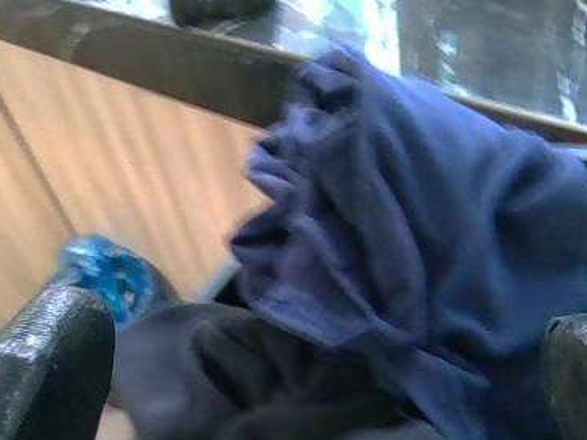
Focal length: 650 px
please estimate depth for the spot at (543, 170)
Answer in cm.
About 23.3 centimetres
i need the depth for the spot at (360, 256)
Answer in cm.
About 21.6 centimetres
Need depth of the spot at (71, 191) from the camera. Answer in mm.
About 1086 millimetres
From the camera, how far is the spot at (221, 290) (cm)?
About 34.2 centimetres
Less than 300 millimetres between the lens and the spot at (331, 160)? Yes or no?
Yes
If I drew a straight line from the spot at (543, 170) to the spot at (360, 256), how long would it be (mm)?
About 74 millimetres
